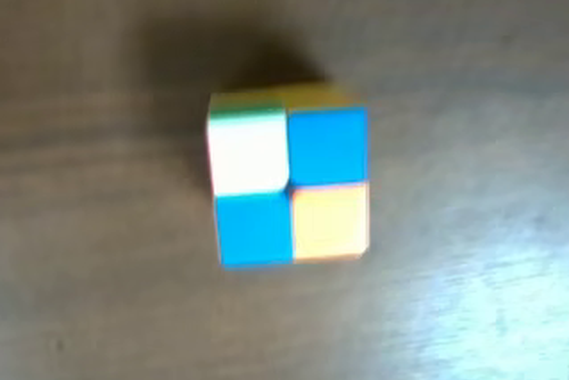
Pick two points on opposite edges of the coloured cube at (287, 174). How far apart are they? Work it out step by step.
Actual size: about 4.9 cm
Edges: (213, 181), (367, 167)
Size in pixels = sqrt((367 - 213)^2 + (181 - 167)^2) = 155 px
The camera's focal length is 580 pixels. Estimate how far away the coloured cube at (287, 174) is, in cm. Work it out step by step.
Depth = focal length * actual size / size in pixels = 580 * 4.9 / 155 = 18.3 cm
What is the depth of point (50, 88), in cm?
22.2
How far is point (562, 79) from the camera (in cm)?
22.9
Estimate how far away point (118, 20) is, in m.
0.216
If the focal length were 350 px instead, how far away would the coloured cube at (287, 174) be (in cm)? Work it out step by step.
Depth = focal length * actual size / size in pixels = 350 * 4.9 / 155 = 11.1 cm
